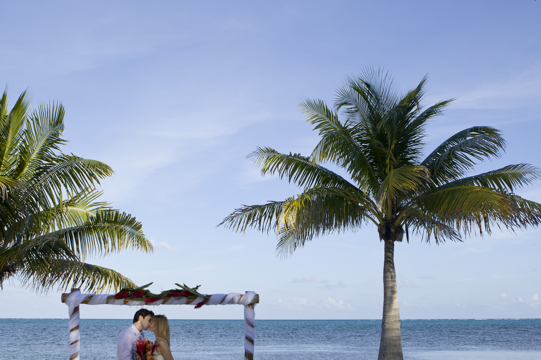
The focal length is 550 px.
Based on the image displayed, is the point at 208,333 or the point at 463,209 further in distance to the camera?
the point at 208,333

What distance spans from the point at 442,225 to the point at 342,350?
3309 centimetres

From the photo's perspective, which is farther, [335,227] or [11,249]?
[335,227]

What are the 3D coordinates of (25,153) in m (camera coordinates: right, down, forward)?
(-4.59, -0.47, 10.60)

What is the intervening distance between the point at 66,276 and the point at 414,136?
7.53m

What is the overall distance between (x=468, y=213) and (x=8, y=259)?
27.9 ft

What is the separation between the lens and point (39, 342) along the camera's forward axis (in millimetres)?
48700

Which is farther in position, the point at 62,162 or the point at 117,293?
the point at 62,162

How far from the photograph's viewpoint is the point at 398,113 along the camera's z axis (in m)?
11.3

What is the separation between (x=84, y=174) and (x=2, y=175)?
134 centimetres

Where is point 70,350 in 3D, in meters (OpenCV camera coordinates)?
(-3.05, 2.62, 8.36)

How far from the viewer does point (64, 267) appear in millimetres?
10587

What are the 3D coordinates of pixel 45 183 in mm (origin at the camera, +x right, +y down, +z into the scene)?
(-3959, 78, 9902)

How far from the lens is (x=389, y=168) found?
11313 mm

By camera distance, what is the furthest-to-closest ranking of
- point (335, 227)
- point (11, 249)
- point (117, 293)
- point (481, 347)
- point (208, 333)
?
point (208, 333) > point (481, 347) > point (335, 227) > point (11, 249) > point (117, 293)

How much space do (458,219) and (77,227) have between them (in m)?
7.35

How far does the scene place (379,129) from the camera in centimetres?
1147

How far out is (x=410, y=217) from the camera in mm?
11364

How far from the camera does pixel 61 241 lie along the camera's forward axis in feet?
32.9

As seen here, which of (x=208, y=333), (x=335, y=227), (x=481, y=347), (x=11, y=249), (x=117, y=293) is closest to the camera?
(x=117, y=293)

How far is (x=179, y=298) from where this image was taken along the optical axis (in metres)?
8.30

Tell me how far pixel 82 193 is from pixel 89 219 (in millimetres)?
1156

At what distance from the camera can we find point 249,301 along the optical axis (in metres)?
8.46
